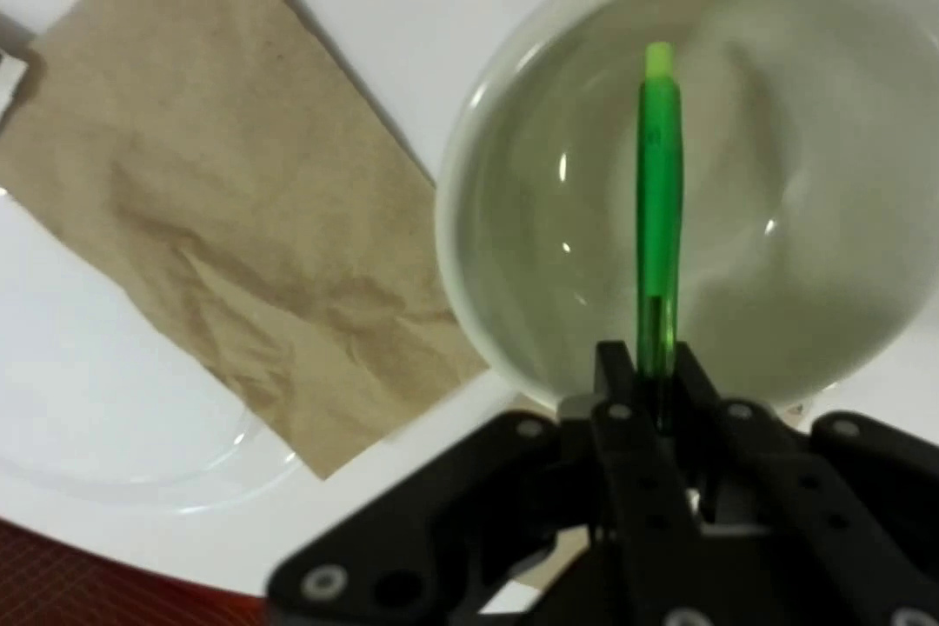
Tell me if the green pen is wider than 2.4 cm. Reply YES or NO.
NO
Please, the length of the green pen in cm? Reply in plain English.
I'd guess 8.1 cm.
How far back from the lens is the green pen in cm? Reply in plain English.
14.9 cm or so.
